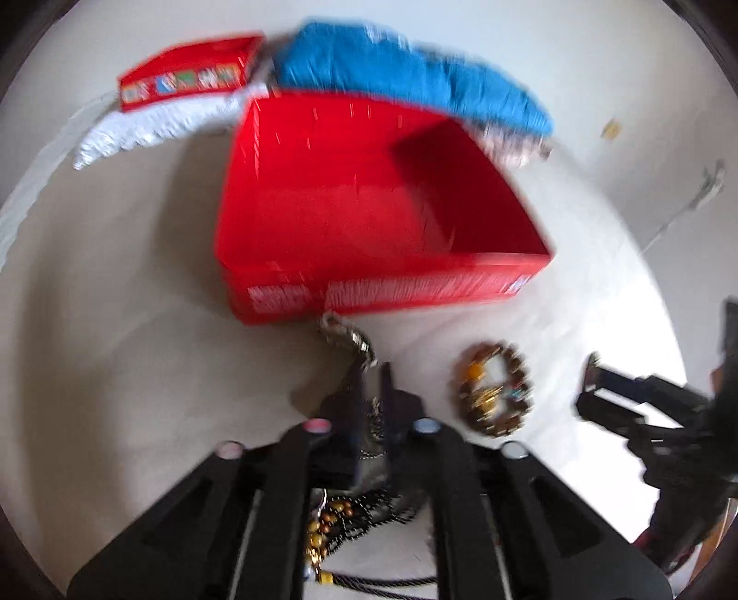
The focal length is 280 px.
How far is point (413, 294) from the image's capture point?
0.670 ft

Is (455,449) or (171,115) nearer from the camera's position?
(455,449)

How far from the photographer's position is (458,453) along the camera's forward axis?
2.61 inches

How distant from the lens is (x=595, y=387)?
0.152 m

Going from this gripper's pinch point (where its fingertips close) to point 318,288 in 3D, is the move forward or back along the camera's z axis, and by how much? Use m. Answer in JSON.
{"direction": "forward", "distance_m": 0.038}

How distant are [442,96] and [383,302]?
341 millimetres

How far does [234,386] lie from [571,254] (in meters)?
0.443

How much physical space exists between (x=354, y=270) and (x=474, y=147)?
0.235 meters

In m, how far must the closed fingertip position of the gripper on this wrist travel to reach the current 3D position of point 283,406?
0.073

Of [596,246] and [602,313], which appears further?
[596,246]

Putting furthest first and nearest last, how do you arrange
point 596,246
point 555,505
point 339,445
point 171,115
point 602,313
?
point 596,246 > point 602,313 > point 171,115 > point 339,445 > point 555,505

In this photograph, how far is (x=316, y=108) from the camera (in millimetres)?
259

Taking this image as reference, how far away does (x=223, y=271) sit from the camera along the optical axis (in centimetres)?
13.7

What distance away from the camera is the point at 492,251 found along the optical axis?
27.7 centimetres

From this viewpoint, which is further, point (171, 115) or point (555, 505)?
point (171, 115)

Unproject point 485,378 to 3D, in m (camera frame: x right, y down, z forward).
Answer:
(0.093, 0.060, 0.211)

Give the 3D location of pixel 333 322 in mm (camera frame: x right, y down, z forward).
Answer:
(-25, 13, 189)

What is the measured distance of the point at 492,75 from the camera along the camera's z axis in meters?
0.349

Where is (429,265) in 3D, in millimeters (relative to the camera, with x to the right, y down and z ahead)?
(36, -24, 172)

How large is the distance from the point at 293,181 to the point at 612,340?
1.479 feet

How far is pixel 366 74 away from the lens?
0.957ft

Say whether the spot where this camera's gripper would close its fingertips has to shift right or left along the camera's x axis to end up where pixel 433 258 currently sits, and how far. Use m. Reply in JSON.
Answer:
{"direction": "right", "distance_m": 0.038}

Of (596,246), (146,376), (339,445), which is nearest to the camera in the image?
(339,445)

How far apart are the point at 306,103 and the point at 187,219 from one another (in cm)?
17.7

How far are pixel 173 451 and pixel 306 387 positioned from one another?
4.12 inches

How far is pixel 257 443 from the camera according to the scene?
151mm

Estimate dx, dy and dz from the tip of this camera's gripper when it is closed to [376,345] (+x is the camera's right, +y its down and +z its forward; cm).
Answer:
(0.5, -0.5, 7.2)
